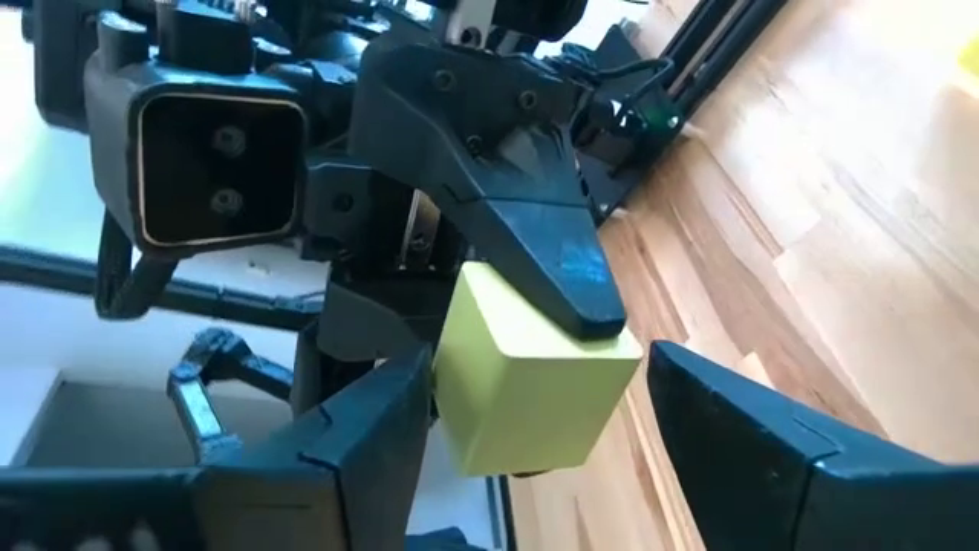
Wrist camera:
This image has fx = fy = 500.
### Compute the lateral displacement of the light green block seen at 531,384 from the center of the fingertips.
0.5 centimeters left

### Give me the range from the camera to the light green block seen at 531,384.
~8.9 centimeters

